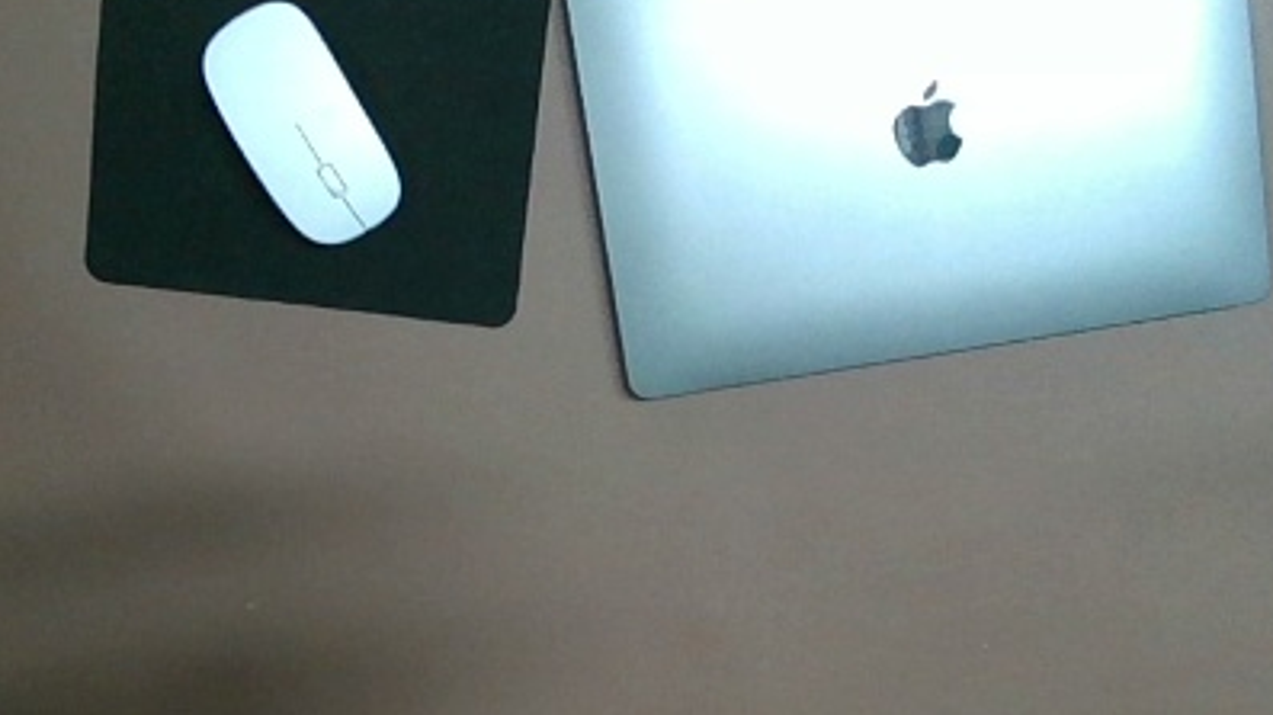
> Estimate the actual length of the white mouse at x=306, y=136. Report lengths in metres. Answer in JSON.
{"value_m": 0.113}
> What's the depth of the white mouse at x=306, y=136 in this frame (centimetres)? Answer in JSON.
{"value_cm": 56.2}
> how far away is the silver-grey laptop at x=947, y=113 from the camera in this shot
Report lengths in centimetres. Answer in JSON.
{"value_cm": 56.7}
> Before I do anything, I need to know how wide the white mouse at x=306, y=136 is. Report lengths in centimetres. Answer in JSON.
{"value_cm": 5.7}
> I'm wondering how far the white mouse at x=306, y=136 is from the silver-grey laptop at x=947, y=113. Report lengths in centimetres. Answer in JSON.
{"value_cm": 29.2}
